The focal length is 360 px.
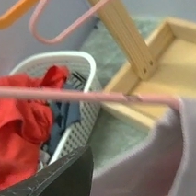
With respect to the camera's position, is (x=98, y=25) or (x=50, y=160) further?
(x=98, y=25)

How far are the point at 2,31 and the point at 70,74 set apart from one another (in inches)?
7.54

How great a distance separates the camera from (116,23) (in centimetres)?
64.6

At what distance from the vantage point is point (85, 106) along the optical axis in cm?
69.7

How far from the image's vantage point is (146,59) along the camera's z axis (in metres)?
0.73

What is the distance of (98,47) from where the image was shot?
90.5cm

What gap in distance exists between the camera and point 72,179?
0.403 ft

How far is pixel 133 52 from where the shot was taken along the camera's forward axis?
697 mm

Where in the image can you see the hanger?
[7,90]

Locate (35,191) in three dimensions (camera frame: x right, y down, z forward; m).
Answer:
(-0.016, 0.025, 0.100)

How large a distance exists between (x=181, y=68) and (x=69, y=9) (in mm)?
378

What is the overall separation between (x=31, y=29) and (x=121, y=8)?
28.4 centimetres

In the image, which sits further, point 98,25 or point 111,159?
point 98,25

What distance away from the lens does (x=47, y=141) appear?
2.120 ft

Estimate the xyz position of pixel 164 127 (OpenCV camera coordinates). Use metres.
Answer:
(0.033, 0.015, 0.175)

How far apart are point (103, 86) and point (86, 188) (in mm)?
667

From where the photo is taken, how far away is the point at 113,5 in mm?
631

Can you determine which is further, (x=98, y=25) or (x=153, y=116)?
(x=98, y=25)
